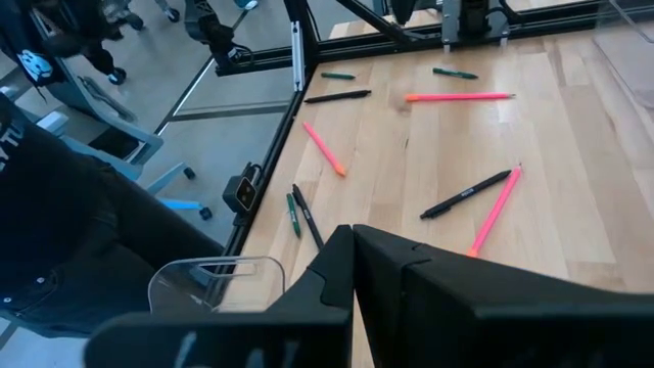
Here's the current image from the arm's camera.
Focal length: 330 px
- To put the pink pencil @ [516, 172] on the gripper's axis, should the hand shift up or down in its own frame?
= down
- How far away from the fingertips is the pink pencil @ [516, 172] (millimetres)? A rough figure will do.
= 437
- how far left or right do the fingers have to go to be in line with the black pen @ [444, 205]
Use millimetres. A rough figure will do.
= 150 right
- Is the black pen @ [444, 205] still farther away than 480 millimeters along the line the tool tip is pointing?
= No
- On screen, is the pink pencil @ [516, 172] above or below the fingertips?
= Above
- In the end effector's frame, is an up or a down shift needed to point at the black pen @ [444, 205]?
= down
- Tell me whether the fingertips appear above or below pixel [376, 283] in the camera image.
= Above
